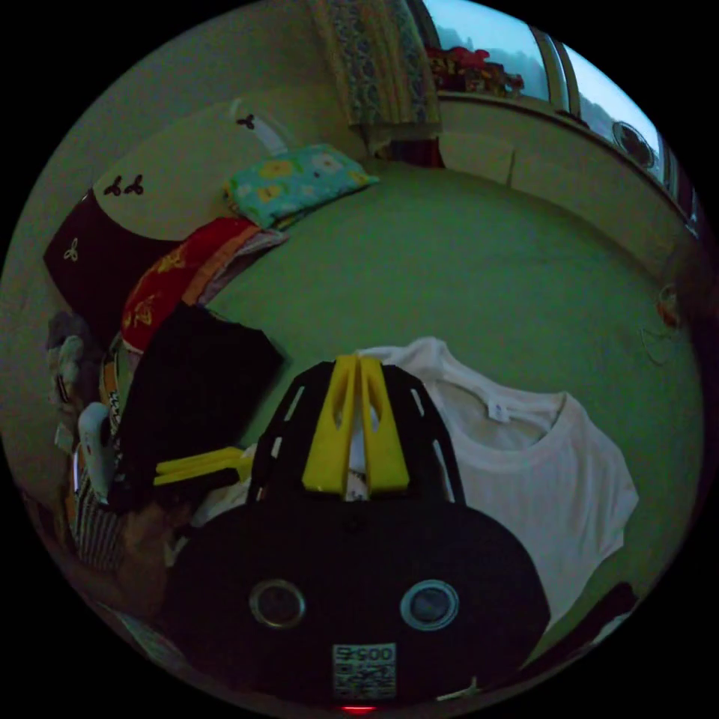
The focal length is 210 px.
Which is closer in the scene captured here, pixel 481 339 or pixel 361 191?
pixel 481 339

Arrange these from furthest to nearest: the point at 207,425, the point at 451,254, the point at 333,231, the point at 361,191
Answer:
the point at 361,191 → the point at 333,231 → the point at 451,254 → the point at 207,425

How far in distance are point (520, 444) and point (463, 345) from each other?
16.6 cm

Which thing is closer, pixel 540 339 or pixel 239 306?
pixel 540 339

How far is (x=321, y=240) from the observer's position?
55.1 cm

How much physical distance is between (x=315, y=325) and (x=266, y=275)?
0.281 metres

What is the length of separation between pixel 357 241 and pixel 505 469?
58.4 cm

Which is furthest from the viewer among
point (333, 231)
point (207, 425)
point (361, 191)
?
point (361, 191)

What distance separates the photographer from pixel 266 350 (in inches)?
11.91

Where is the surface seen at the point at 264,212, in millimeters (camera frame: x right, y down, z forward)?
(-344, -544, 583)

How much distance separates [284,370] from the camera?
344mm

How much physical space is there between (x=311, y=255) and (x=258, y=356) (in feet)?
1.181

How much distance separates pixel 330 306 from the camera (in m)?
0.398

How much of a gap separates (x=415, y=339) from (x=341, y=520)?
305 mm

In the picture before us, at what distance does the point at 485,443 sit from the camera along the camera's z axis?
228 mm

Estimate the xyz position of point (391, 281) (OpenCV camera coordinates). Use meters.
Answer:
(0.061, -0.169, 0.404)

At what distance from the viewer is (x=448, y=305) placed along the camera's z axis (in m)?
0.350

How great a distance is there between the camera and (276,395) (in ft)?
1.055

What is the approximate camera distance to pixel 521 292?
0.340 meters

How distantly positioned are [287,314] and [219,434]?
26.1 cm

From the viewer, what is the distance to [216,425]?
0.281 meters

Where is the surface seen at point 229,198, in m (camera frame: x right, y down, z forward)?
(-0.565, -0.716, 0.626)
